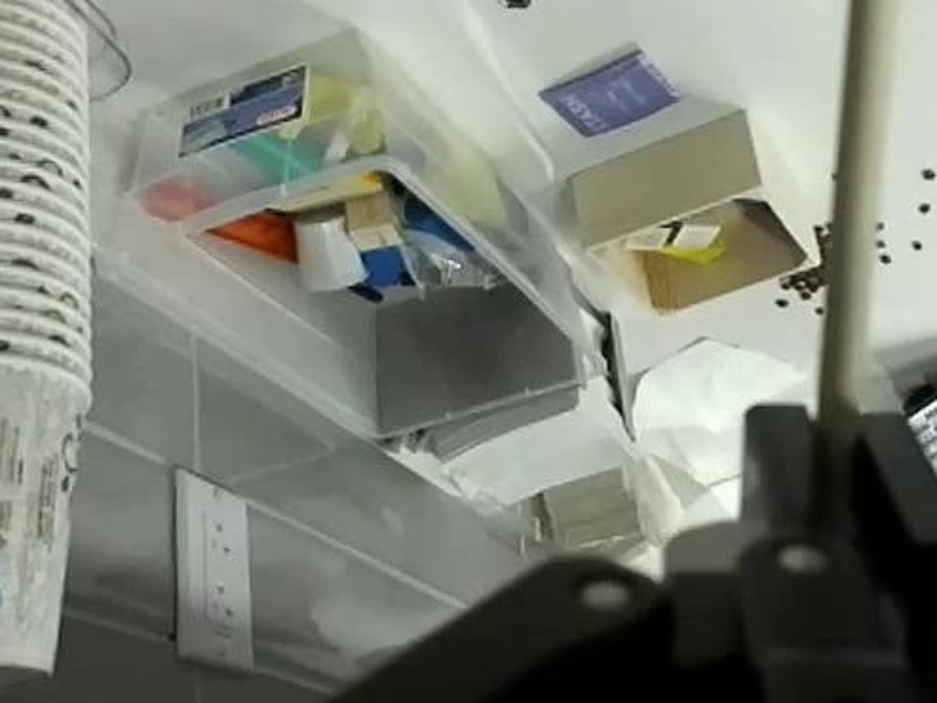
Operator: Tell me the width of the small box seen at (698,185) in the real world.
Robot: 5.7 inches wide.
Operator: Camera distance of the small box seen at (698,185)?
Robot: Close to 35.9 inches.
